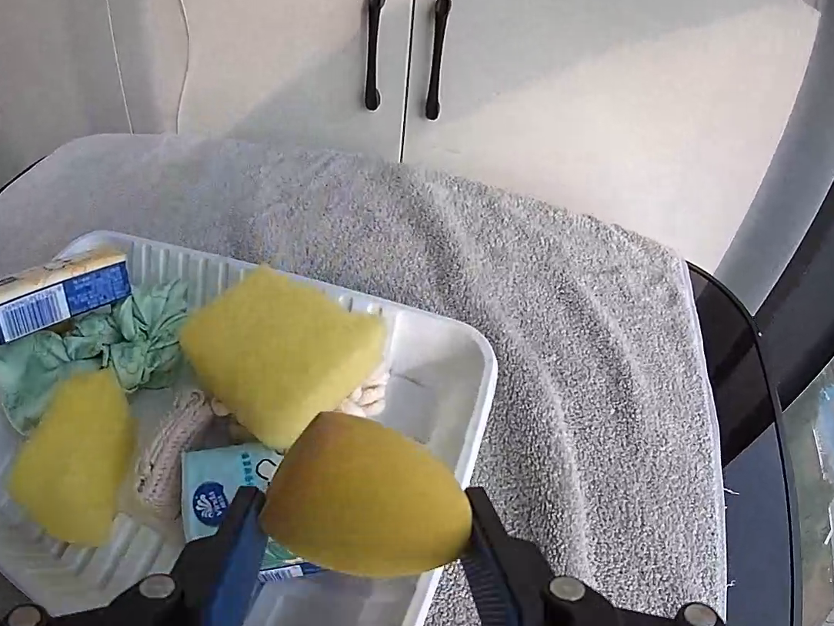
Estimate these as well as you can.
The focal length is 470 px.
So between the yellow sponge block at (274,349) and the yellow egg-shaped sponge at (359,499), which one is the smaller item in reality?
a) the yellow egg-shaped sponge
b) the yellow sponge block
a) the yellow egg-shaped sponge
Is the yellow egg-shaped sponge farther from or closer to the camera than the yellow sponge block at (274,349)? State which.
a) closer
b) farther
a) closer
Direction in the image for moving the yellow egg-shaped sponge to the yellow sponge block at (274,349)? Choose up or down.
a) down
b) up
b) up
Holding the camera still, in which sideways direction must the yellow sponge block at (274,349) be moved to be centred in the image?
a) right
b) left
a) right
